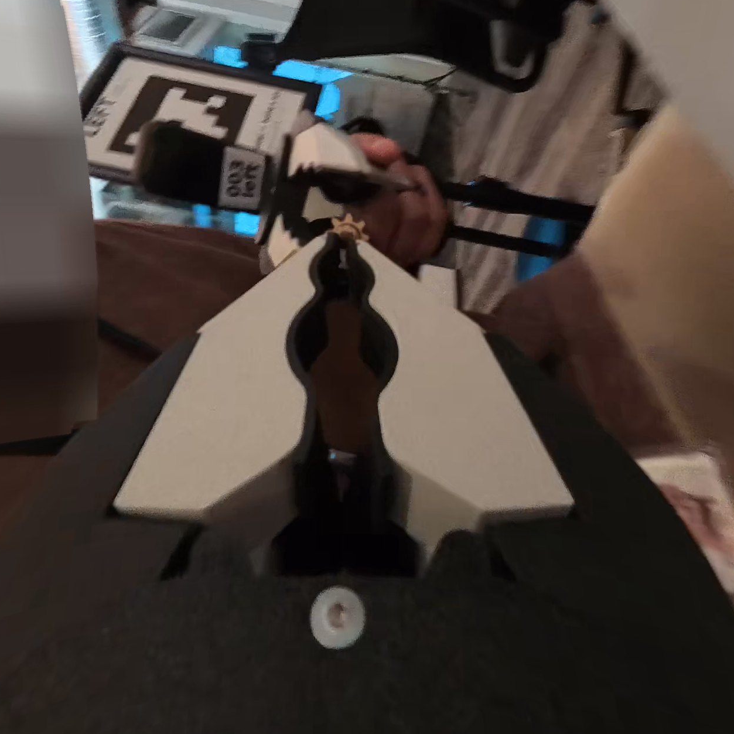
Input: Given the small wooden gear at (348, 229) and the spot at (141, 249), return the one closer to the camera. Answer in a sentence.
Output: Between the small wooden gear at (348, 229) and the spot at (141, 249), the one closer to the camera is the small wooden gear at (348, 229).
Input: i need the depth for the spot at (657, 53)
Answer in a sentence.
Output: The photo places the spot at (657, 53) at a depth of 18.5 cm.
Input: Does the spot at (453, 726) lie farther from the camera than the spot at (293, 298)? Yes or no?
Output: no
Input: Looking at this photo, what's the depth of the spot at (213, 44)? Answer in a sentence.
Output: The range from the camera to the spot at (213, 44) is 407.5 cm.
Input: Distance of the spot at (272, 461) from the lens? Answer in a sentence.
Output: The spot at (272, 461) appears at a camera distance of 7.2 cm.
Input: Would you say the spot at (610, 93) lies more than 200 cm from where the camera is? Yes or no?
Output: no
